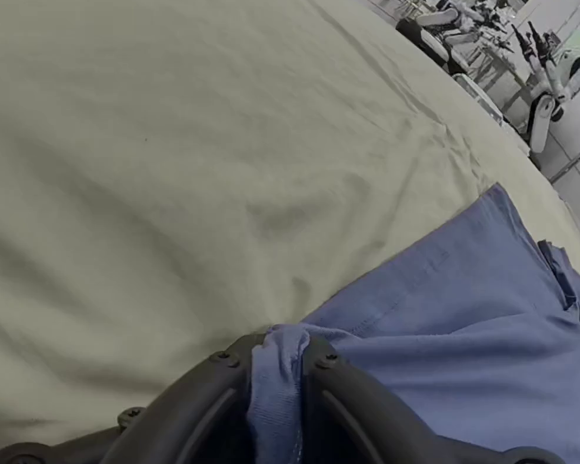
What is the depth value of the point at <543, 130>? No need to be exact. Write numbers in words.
Eighty-four inches.
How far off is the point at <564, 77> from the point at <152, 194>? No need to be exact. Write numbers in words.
One hundred fifteen inches.
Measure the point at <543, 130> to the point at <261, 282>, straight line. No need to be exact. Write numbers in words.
One hundred seventeen inches.
